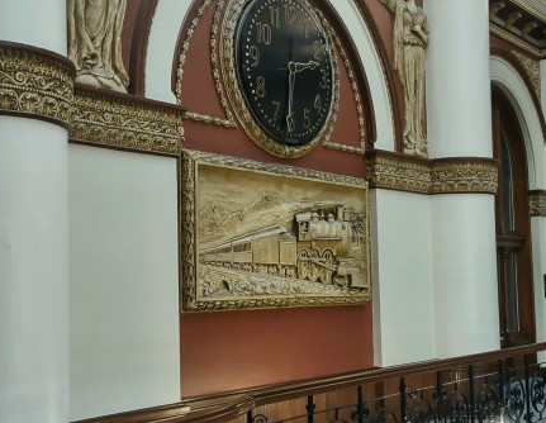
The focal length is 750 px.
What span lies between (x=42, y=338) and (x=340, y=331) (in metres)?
3.91

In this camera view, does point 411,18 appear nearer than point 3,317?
No

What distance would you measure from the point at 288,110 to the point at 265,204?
38.4 inches

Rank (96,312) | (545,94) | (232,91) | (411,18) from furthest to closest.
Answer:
(545,94), (411,18), (232,91), (96,312)

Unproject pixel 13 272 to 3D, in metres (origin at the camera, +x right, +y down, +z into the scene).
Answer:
(-1.47, 0.35, 4.14)

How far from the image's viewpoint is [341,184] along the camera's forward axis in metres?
7.66

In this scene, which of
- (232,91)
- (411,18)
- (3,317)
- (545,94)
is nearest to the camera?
(3,317)

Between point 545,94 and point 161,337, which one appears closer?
point 161,337

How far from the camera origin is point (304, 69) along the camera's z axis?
7350 millimetres

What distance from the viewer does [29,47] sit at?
170 inches

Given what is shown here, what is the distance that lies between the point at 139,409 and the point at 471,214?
5.04 metres

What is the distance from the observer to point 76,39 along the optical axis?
5.21m

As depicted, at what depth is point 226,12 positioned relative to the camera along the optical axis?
260 inches

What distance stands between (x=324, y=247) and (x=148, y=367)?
253 cm

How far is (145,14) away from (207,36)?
2.67ft

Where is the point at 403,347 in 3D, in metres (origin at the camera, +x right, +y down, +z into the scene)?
(1.43, 1.50, 8.24)

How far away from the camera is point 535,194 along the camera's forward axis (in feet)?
39.1

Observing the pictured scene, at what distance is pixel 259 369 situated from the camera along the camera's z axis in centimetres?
655

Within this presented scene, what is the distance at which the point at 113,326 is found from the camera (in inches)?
206

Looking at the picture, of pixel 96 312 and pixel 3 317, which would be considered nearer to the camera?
pixel 3 317

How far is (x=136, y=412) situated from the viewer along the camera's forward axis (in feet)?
17.2

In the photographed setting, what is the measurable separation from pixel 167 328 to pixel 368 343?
2950 millimetres

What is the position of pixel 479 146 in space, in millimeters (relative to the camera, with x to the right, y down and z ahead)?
(2429, -763, 9058)
